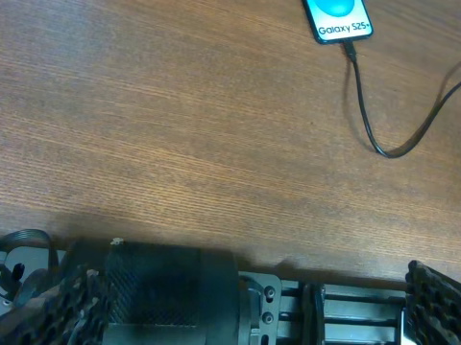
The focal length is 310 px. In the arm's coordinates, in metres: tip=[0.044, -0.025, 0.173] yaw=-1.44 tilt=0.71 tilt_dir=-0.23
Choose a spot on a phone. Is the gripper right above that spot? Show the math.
Phone: pixel (339, 18)
Spot straight below the gripper: (197, 253)
Gap right in the picture: about 0.145 m
Gap up in the picture: about 0.260 m
Picture right, in the arm's axes = (cos(yaw), sin(yaw)) = (cos(-1.44), sin(-1.44)) = (0.130, -0.991)
Picture up, in the arm's axes = (-sin(yaw), cos(yaw)) = (0.991, 0.130)
Move = gap right * picture right + gap up * picture up = 0.145 * (0.130, -0.991) + 0.260 * (0.991, 0.130) = (0.277, -0.110) m
Goal = tip + move = (0.044, -0.025) + (0.277, -0.110) = (0.321, -0.135) m
Length of the move = sqrt(0.277^2 + (-0.110)^2) = 0.298 m
Lined up (within 0.02 m)? 0.298 >= 0.02, so no
